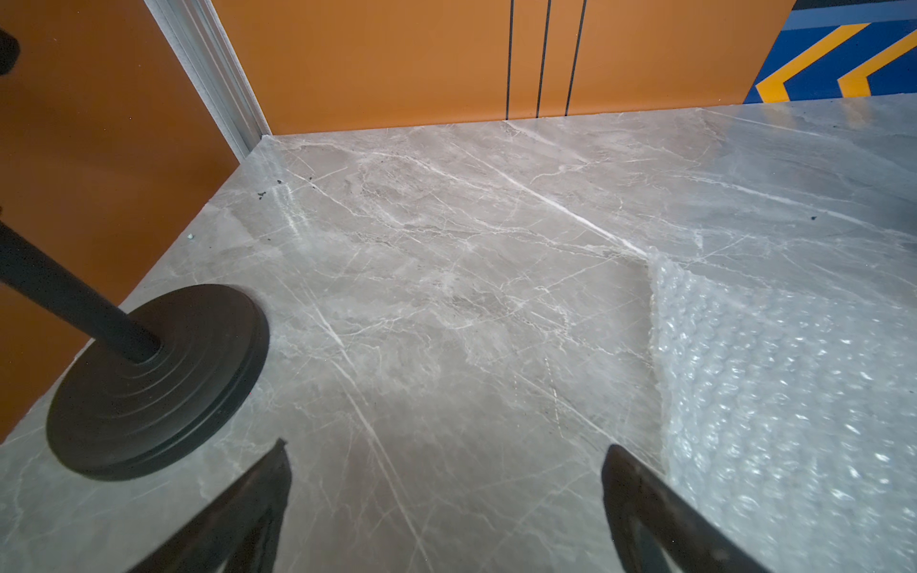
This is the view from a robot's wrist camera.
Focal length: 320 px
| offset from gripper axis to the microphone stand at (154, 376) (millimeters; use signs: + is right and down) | (-163, 34) |
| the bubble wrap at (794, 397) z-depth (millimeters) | 157 |
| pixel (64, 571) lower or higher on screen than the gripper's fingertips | lower |
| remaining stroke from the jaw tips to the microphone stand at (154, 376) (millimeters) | 72 |
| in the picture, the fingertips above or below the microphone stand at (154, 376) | below |
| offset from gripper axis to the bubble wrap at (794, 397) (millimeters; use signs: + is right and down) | (168, 30) |
